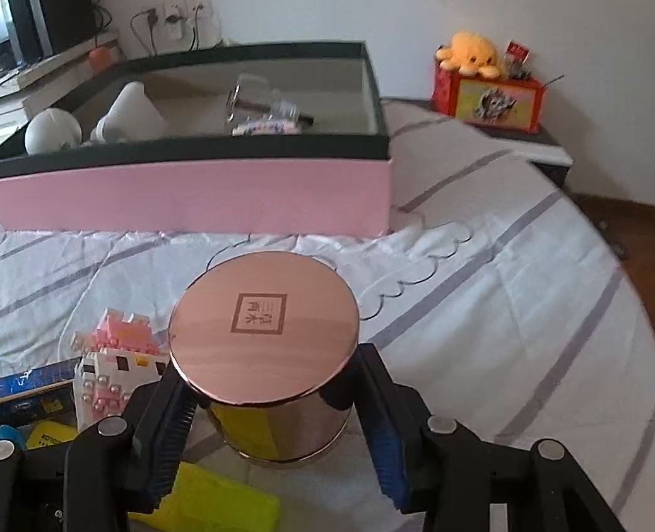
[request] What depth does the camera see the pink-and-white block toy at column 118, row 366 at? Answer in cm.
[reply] about 10.7cm
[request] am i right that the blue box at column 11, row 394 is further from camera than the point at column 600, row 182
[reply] no
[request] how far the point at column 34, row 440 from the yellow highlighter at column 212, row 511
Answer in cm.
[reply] about 7.9cm
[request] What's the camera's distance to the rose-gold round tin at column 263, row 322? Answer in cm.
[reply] about 9.5cm
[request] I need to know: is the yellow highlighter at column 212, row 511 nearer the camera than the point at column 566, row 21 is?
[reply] yes
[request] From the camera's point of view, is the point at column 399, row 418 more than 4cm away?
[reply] yes
